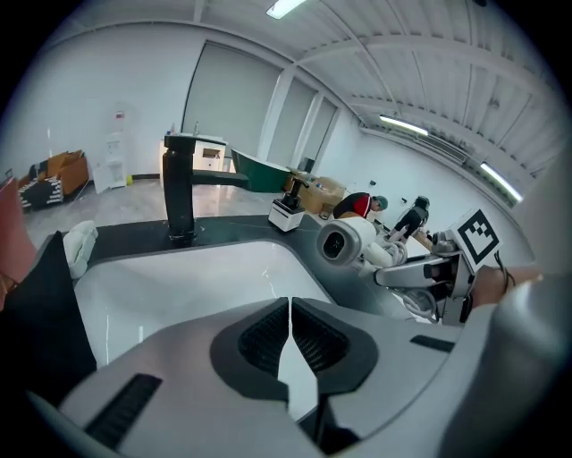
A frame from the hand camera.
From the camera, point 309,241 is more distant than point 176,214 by 0.17 m.
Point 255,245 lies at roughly 0.29 m from the camera.
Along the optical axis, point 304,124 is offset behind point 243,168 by 0.60 m.
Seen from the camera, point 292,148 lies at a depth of 3.03 m.
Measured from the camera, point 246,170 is 2.15 m away.
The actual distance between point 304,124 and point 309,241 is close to 3.53 m.
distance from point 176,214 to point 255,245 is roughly 0.17 m
